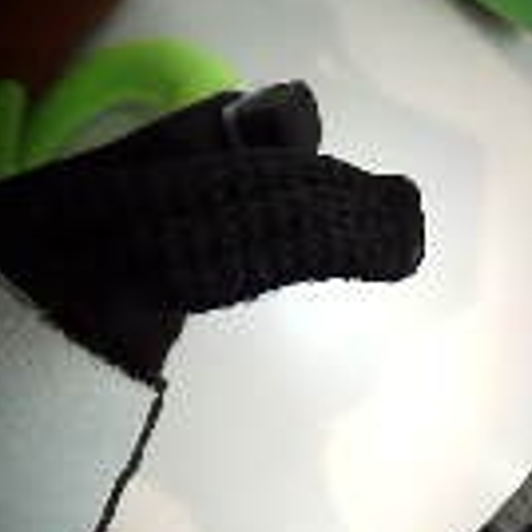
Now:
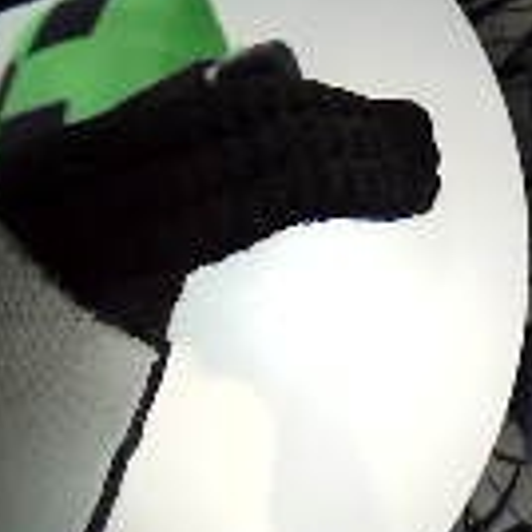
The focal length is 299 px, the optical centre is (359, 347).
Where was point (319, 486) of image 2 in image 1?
[518, 363]
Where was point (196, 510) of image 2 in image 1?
[438, 339]
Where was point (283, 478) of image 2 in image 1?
[508, 336]
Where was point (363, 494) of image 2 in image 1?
[527, 393]
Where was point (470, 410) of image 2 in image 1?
out of view
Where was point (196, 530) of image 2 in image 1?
[421, 372]
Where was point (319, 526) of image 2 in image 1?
[494, 416]
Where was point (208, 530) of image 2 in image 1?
[431, 377]
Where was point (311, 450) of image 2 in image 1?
out of view
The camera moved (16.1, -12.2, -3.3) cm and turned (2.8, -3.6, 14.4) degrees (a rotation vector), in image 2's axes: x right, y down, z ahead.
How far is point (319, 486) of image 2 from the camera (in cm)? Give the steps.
Match in image 1: (518, 363)
Lens distortion: too large to triangulate
Depth ~ 22.8 cm
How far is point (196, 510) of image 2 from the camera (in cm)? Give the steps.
Match in image 1: (438, 339)
Lens distortion: too large to triangulate
Depth ~ 17.6 cm
